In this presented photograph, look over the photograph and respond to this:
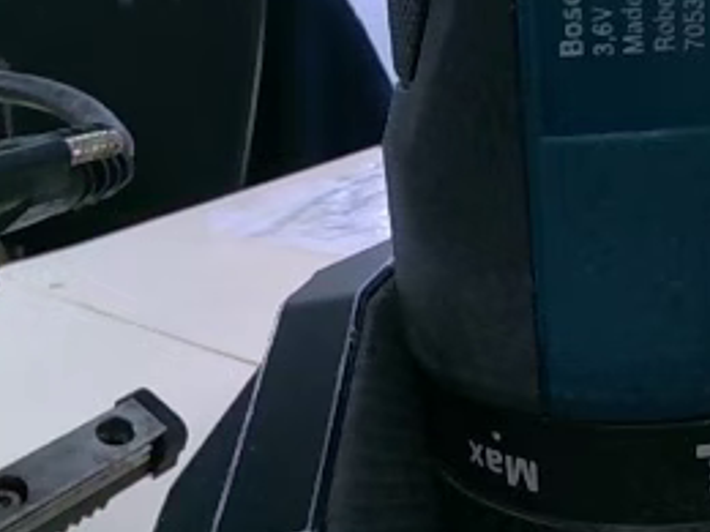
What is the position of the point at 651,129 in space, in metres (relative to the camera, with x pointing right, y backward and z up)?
(0.019, -0.066, 0.009)

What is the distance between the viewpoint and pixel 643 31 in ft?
0.209

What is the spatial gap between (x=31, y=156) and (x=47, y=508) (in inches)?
2.35

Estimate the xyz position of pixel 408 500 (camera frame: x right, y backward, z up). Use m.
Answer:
(0.004, -0.081, -0.017)

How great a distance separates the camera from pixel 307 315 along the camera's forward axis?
8.1 centimetres

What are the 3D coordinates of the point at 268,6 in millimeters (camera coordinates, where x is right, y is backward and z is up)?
(-82, -1061, 256)

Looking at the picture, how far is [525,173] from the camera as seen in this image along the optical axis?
6.9 centimetres

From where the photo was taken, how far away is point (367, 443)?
0.073 m

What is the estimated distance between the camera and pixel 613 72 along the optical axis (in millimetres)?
65

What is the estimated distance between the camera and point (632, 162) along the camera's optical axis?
0.067 meters

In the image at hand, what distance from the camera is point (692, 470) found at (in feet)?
0.240

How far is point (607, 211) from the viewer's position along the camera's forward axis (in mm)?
68

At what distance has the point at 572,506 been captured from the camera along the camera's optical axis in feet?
0.252
